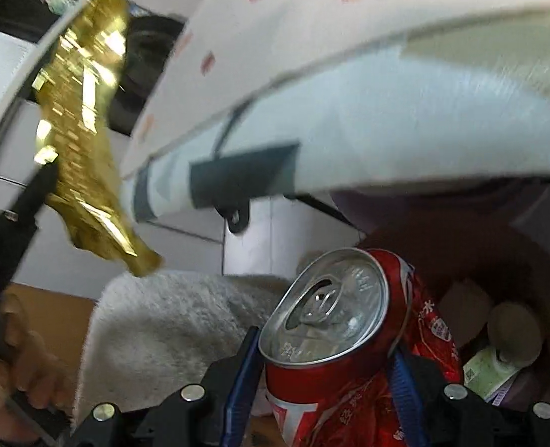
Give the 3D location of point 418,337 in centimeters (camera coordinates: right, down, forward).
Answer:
(5.7, 4.5, 10.8)

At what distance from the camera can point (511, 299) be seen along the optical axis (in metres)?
0.29

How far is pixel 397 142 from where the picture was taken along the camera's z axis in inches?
4.21

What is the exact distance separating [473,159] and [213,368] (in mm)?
110

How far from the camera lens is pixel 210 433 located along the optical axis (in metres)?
0.06

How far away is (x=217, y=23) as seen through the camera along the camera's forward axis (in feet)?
1.15

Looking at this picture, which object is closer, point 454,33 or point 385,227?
point 454,33

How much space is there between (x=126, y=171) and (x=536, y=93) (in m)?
0.48

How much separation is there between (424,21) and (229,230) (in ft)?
3.43

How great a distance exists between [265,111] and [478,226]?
183mm

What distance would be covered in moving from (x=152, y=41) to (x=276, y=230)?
0.94 metres

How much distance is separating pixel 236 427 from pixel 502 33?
0.16 metres

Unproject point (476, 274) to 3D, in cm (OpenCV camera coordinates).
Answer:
(24.5, 5.9, 31.6)

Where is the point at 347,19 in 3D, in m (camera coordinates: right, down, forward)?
(0.034, -0.116, 0.142)

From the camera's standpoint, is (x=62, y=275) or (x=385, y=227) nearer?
(x=385, y=227)

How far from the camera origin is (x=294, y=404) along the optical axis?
0.09 m

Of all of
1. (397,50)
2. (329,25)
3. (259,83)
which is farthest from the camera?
(259,83)

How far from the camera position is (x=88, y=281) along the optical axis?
75.4cm

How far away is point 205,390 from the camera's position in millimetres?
75

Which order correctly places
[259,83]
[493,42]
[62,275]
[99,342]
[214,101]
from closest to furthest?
[493,42], [259,83], [214,101], [99,342], [62,275]

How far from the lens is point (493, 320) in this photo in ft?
1.00

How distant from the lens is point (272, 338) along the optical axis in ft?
0.35

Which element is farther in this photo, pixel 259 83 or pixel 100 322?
pixel 100 322
